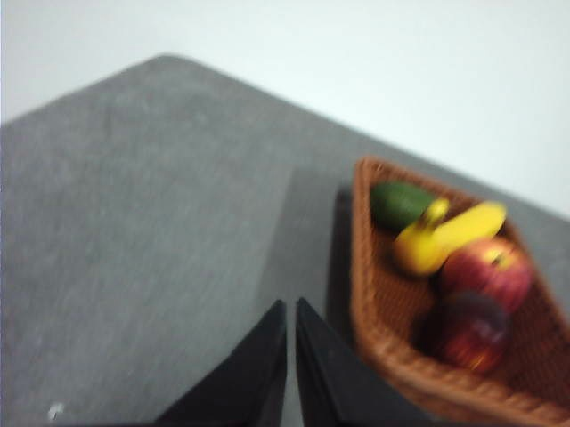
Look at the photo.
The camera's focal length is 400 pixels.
[INFO] distance from fingertips to the green fruit (inches): 13
[INFO] gripper advance to level with the red apple at (x=490, y=267) (inches): 8
[INFO] the red apple at (x=490, y=267) lateral offset from jaws (inches): 7 right
